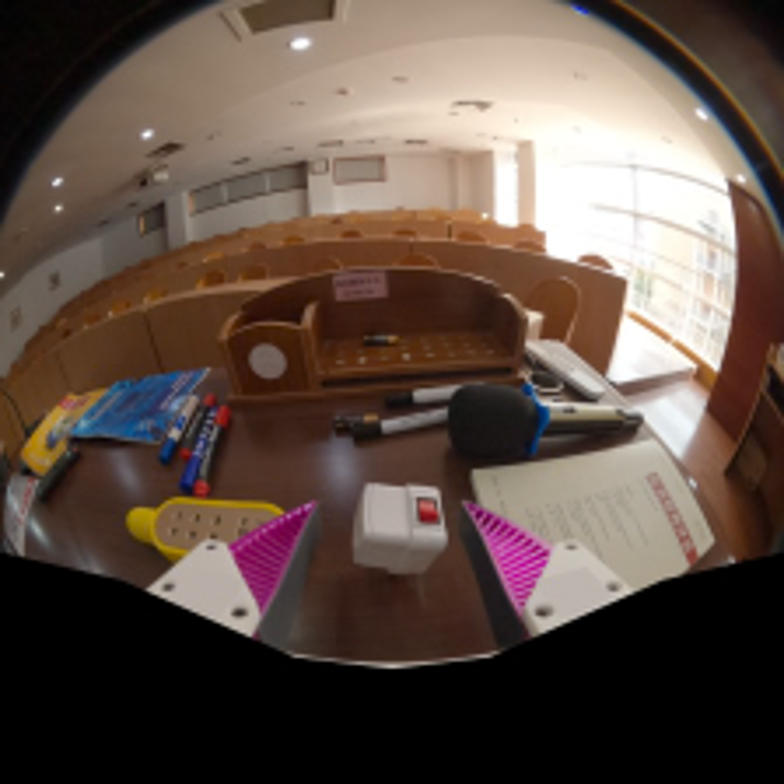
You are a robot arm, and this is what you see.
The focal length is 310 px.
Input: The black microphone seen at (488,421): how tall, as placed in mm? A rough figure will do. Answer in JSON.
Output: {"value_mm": 59}
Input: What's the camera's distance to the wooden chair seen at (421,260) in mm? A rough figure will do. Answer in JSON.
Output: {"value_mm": 2198}
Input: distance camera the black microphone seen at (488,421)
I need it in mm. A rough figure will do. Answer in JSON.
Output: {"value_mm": 278}
